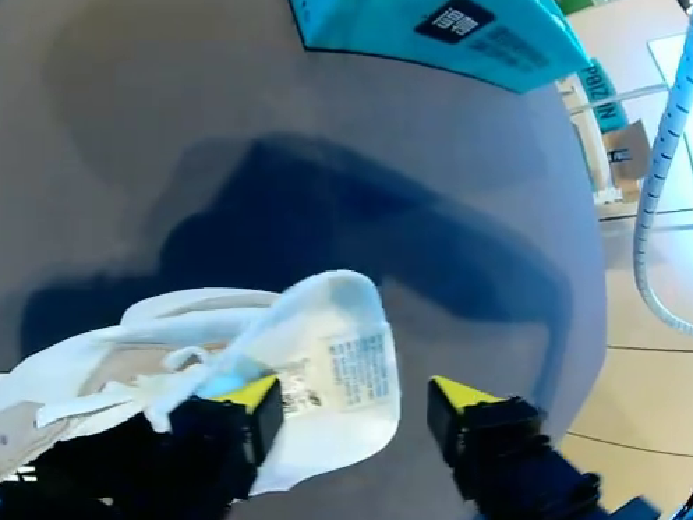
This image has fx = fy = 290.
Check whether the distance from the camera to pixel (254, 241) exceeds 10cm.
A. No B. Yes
B.
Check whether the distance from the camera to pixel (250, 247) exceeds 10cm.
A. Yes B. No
A.
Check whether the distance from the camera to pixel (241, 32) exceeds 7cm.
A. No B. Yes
B.
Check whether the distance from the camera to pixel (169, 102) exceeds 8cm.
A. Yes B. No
A.
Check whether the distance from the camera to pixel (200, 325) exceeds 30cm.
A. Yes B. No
B.
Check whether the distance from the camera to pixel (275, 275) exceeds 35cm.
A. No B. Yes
A.
